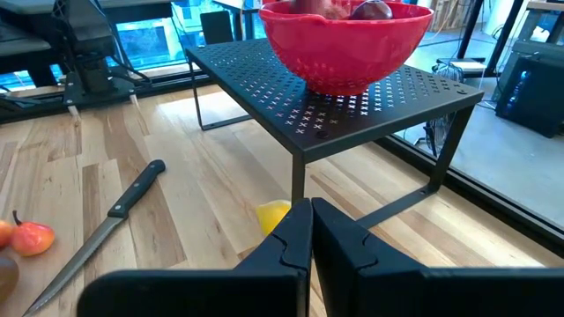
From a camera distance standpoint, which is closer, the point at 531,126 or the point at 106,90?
the point at 106,90

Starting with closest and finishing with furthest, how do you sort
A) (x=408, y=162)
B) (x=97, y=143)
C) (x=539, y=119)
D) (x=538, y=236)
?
1. (x=538, y=236)
2. (x=408, y=162)
3. (x=97, y=143)
4. (x=539, y=119)

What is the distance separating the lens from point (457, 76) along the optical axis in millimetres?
2810

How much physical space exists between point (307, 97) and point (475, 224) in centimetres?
24.0

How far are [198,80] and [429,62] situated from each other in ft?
11.314

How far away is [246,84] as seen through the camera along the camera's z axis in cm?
29.7

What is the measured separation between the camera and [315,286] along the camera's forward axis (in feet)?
0.853

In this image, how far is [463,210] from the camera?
338mm

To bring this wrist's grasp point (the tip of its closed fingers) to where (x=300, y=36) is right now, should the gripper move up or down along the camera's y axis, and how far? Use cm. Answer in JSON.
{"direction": "up", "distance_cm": 10.8}

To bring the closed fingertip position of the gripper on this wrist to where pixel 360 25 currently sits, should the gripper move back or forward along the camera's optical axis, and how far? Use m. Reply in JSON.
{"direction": "forward", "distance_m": 0.086}

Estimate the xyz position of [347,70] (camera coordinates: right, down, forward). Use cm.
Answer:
(4.8, -7.0, 22.8)

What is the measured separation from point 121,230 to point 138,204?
0.040 meters

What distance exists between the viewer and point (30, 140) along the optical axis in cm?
46.3

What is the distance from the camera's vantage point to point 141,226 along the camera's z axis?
31.5cm

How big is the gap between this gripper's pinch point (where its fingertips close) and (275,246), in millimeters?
44

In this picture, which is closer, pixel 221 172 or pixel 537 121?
pixel 221 172

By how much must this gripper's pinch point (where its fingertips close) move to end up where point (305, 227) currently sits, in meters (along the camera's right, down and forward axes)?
(-0.006, 0.000, -0.031)

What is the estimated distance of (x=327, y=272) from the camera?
8.0 cm

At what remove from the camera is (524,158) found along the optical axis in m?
1.903

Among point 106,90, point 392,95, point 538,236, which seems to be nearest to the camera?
point 392,95

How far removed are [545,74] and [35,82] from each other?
2888 mm

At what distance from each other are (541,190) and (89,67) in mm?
2172

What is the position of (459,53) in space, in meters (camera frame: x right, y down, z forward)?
(1.959, -1.208, 3.237)

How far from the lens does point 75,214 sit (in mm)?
328

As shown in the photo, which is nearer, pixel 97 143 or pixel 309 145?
pixel 309 145

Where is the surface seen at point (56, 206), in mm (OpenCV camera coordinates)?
(-276, 57, 338)

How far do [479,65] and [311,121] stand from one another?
3495mm
